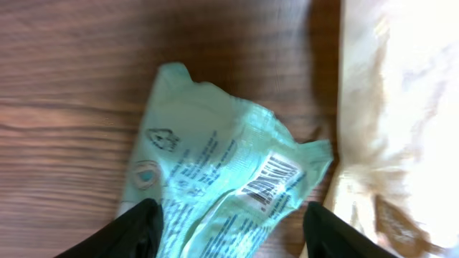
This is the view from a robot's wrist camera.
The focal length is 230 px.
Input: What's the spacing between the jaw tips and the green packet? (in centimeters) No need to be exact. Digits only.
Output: 2
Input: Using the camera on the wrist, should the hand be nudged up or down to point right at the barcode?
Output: up
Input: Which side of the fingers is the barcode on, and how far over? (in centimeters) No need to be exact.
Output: right 2
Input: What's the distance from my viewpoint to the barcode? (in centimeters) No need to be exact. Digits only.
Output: 10
